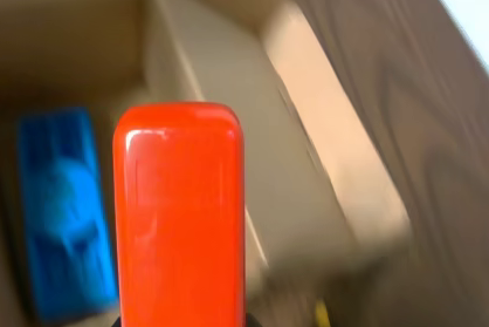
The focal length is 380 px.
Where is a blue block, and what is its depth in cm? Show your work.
Position in the image: (70, 263)
Edges: (48, 114), (78, 315)
Span in pixels = √((78 - 48)² + (315 - 114)²) = 203 px
Real span ≈ 14.5 cm
Depth = focal length · real span / span in pixels = 380 · 14.5 / 203 = 27.1 cm
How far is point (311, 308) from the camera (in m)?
0.281
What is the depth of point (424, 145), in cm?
33.3
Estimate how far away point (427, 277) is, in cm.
29.8
